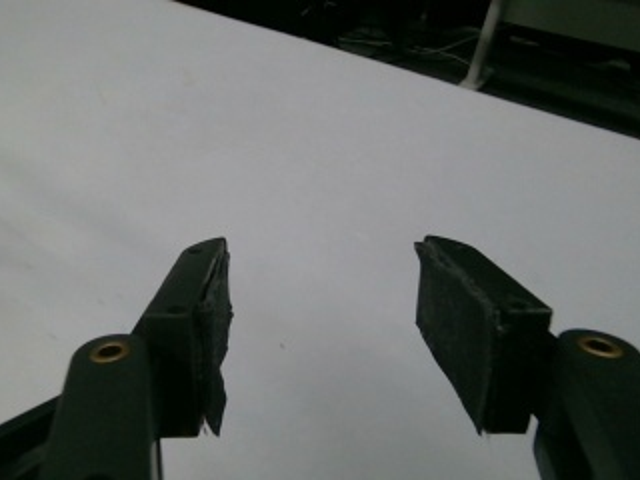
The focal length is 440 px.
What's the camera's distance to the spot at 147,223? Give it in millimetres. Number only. 255
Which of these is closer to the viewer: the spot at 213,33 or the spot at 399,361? spot at 399,361
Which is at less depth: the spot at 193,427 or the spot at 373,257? spot at 193,427
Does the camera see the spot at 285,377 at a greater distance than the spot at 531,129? no
